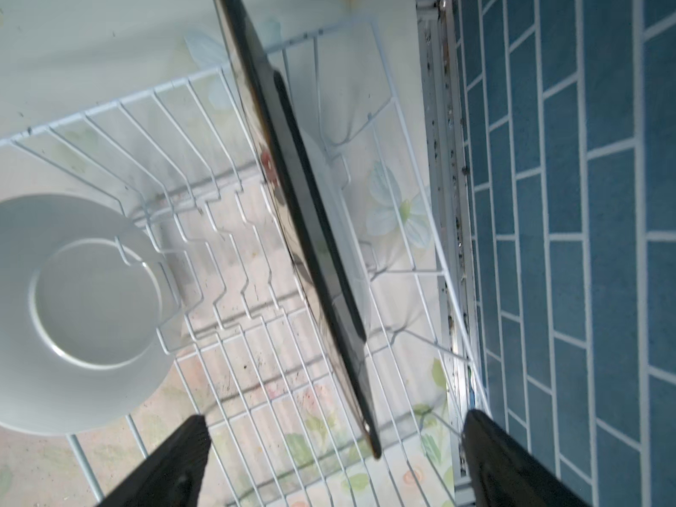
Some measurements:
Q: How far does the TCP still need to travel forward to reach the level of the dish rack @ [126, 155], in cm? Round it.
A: Something like 27 cm.
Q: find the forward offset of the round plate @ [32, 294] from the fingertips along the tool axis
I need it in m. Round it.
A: About 0.11 m, forward only.
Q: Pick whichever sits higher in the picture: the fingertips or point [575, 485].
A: In the picture, the fingertips appear higher than point [575, 485].
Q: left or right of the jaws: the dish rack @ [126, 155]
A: Hmm, left.
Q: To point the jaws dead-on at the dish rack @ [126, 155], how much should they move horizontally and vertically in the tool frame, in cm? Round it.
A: It's 22 cm left and 4 cm up.
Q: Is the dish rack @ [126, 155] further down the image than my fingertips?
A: No.
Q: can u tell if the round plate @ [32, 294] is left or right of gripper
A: Confirmed: left.
